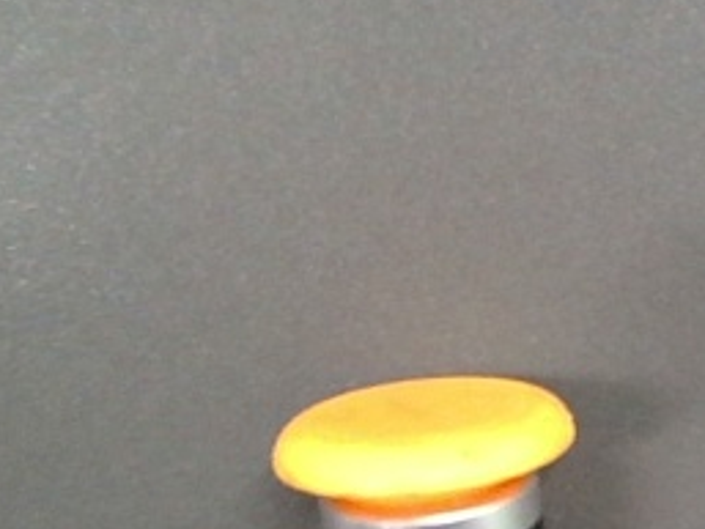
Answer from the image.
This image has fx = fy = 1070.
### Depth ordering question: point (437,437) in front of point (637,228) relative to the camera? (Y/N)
Y

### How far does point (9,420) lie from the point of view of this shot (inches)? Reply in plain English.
The distance from the camera to point (9,420) comes out to 6.7 in.

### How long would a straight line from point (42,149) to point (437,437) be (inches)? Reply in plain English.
The estimated distance from point (437,437) to point (42,149) is 3.0 in.

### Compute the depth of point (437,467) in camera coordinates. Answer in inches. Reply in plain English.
From the lens, point (437,467) is about 5.0 in away.

